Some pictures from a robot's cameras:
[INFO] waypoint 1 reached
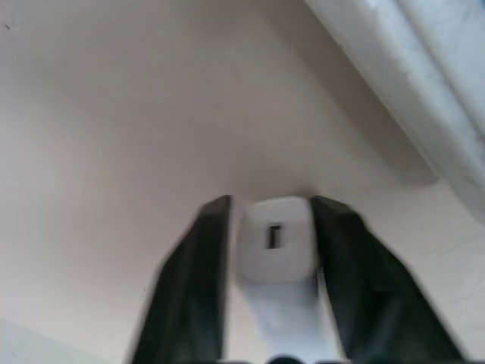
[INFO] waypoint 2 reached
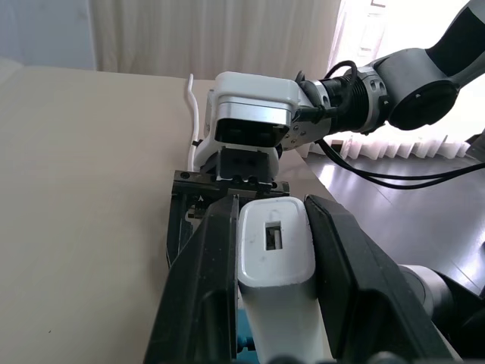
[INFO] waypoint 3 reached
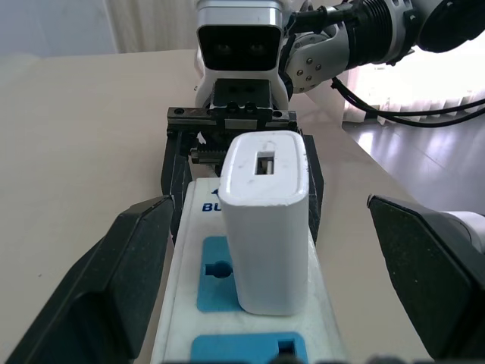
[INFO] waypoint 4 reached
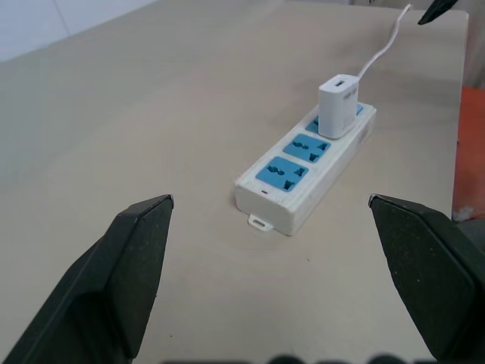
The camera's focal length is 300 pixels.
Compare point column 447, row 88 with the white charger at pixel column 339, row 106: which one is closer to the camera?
the white charger at pixel column 339, row 106

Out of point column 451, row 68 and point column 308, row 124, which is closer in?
point column 308, row 124

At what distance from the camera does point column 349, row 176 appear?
0.303 m

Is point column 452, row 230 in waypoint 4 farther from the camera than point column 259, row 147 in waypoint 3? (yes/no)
no

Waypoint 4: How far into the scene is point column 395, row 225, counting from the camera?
0.087 m

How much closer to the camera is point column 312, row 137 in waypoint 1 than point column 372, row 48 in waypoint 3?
0.175 m

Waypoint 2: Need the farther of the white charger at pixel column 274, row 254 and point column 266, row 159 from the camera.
point column 266, row 159

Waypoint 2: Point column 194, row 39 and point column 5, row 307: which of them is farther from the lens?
point column 194, row 39

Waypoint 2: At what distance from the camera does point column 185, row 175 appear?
0.200 m

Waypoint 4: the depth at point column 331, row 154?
0.269 m

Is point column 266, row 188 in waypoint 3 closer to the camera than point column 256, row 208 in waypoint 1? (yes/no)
yes

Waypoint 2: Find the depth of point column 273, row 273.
0.076 m

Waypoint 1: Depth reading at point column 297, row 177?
0.095 m

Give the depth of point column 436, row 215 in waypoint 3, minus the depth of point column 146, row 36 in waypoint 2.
-1.078 m

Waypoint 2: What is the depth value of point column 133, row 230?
0.244 m

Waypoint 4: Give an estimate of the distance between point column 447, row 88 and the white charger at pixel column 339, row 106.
0.246 m

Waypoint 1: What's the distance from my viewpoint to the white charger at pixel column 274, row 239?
0.091 m

